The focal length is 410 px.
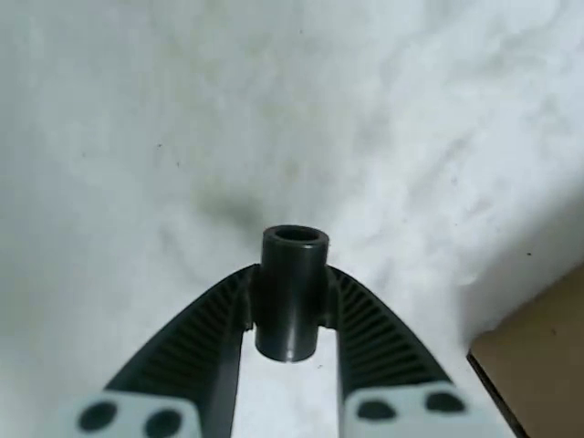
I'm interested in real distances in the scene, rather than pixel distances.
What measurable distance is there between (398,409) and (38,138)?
0.127 metres

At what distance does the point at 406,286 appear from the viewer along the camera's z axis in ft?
0.474

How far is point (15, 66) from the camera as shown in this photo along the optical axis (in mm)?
121

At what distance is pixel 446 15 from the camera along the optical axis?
0.117m

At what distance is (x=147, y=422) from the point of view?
71 mm

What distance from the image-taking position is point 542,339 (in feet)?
0.444

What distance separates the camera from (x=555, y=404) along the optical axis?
118 millimetres

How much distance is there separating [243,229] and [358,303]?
0.158ft

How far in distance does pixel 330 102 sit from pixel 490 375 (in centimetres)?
10.6

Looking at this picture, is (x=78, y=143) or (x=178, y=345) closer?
(x=178, y=345)

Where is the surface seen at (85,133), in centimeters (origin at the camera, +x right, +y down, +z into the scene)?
(-6.6, -2.6, 12.7)

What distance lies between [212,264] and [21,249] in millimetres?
64

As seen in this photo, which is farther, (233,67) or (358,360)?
(233,67)

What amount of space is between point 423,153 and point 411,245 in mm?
31

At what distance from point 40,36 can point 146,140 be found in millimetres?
41

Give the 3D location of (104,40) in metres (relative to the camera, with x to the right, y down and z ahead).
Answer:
(-0.056, -0.051, 0.119)

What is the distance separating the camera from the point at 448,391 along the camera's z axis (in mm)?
79

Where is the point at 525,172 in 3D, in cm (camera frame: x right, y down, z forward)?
(7.2, -1.5, 13.3)

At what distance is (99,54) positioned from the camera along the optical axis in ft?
0.394

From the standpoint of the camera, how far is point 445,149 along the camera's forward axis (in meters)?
0.130

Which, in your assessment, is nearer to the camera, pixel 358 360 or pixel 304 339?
pixel 358 360
